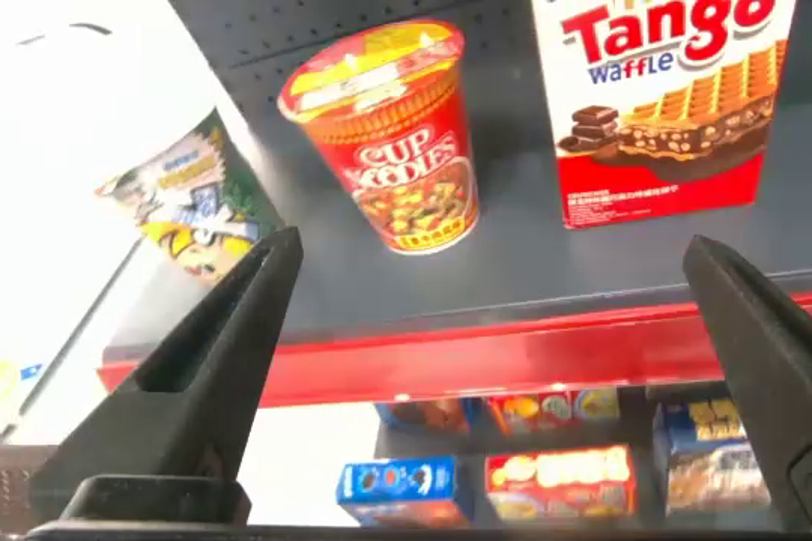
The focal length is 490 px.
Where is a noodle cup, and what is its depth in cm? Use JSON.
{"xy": [402, 136], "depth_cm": 23.0}
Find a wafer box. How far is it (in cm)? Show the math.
Position in the image: (665, 104)
Edge pixels: (551, 114), (773, 114)
Span in pixels = 773 − 551 = 222 px
Real span ≈ 9.8 cm
Depth = focal length × real span / span in pixels = 490 × 9.8 / 222 = 21.6 cm
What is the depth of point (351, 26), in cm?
45.3
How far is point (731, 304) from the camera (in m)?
0.104
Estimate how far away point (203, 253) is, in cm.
30.1
